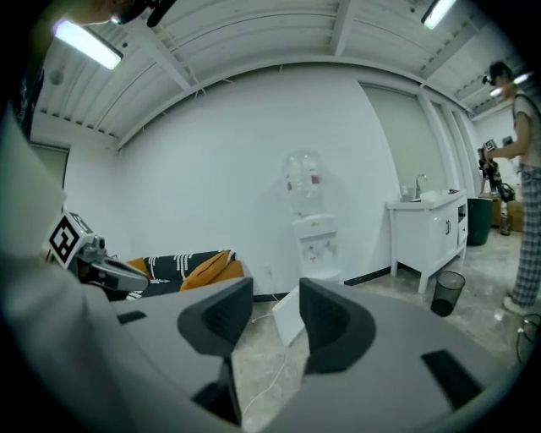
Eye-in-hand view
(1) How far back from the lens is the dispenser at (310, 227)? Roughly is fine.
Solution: 78 centimeters.
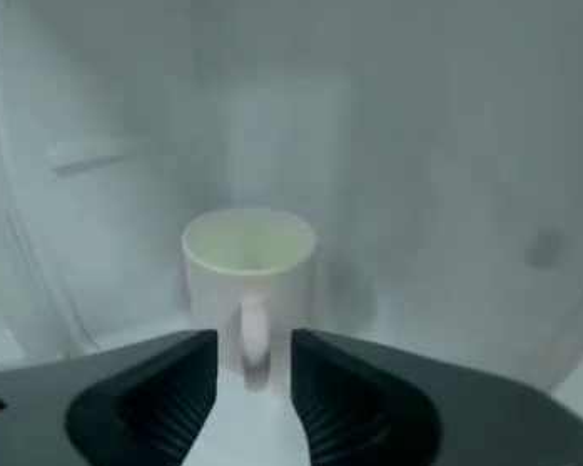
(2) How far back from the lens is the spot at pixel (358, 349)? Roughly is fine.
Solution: 9 centimeters.
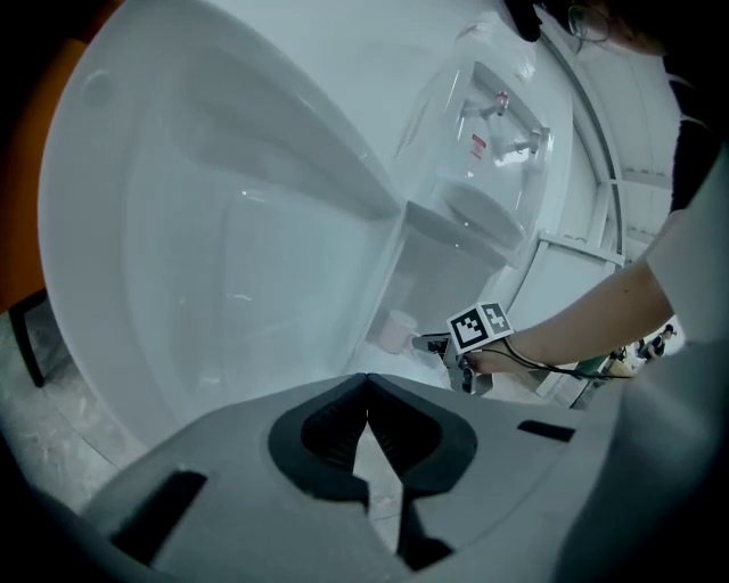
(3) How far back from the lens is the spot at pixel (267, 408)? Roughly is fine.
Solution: 6 centimeters.
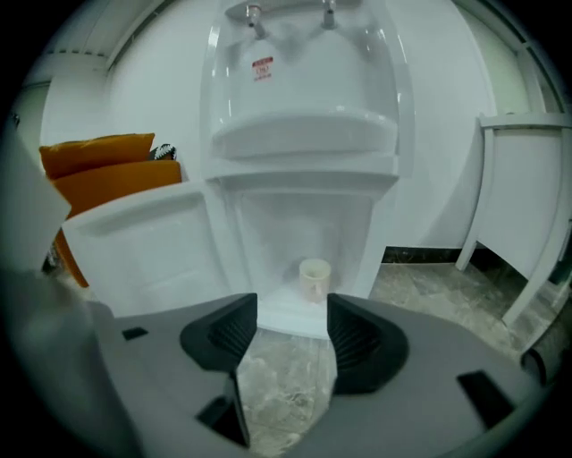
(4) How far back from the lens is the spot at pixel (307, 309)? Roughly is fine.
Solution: 34 centimeters.
